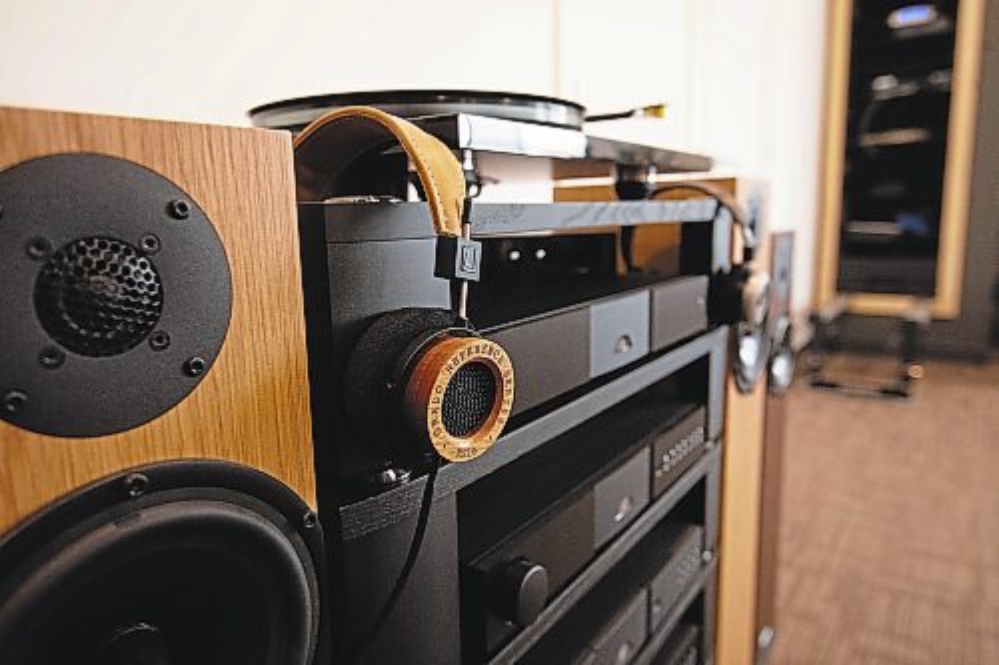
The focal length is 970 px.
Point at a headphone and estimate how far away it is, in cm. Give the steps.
Position in the image: (414, 346)
Endpoints: (366, 106), (454, 458)
Size in pixels = √((454 − 366)² + (458 − 106)²) = 363 px
Real size ≈ 21.9 cm
Distance = focal length × real size ÷ size in pixels = 970 × 21.9 ÷ 363 = 58.5 cm
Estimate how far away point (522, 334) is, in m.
0.735
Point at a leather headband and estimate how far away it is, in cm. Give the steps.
Position in the image: (368, 136)
Endpoints: (296, 136), (464, 184)
Size in pixels = √((464 − 296)² + (184 − 136)²) = 175 px
Real size ≈ 11.4 cm
Distance = focal length × real size ÷ size in pixels = 970 × 11.4 ÷ 175 = 63.2 cm
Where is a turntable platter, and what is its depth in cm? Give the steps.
Position in the image: (422, 106)
Endpoints: (250, 110), (582, 106)
Size in pixels = √((582 − 250)² + (110 − 106)²) = 332 px
Real size ≈ 26.2 cm
Distance = focal length × real size ÷ size in pixels = 970 × 26.2 ÷ 332 = 76.5 cm
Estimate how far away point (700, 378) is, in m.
1.121
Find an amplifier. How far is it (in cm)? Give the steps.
Position in the image: (562, 510)
Endpoints: (462, 612), (674, 400)
Size in pixels = √((674 − 462)² + (612 − 400)²) = 300 px
Real size ≈ 26.0 cm
Distance = focal length × real size ÷ size in pixels = 970 × 26.0 ÷ 300 = 84.1 cm
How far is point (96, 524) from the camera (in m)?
0.477
